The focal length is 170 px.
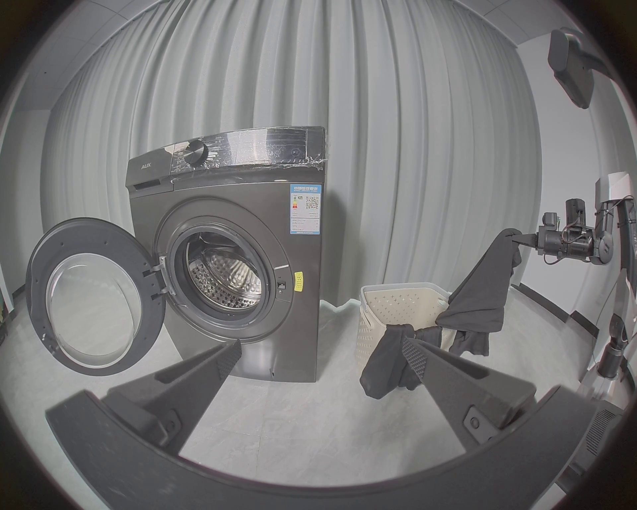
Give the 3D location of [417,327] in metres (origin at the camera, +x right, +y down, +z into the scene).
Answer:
(0.507, 0.370, 0.757)

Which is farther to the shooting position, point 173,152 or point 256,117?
point 256,117

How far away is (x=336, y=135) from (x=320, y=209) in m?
0.70

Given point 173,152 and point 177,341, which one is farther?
point 177,341

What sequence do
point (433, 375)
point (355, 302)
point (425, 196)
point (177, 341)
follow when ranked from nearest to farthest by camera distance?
point (433, 375)
point (177, 341)
point (425, 196)
point (355, 302)

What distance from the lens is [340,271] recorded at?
1019mm

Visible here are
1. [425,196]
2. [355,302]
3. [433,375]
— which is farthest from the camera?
[355,302]

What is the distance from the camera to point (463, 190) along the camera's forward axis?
2.820 ft

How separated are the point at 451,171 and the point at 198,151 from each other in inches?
49.14

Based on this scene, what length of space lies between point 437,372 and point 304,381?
704 mm

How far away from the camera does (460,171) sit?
82.0 centimetres

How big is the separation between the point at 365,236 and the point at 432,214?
456 millimetres

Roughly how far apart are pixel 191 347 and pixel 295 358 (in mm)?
427

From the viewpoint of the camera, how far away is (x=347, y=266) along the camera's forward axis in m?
1.03

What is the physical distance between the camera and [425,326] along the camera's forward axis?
0.72m

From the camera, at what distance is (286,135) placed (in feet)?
1.05

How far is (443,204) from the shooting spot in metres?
0.89

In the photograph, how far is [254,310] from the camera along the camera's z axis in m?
0.47

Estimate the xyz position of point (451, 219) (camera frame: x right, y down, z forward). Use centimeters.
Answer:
(88.7, -23.0, 95.1)

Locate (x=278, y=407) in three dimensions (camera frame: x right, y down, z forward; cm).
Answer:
(-14.6, 56.9, 50.0)

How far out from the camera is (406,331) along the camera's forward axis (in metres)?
0.44

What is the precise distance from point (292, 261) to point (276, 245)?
0.05 meters

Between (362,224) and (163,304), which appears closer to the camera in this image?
(163,304)
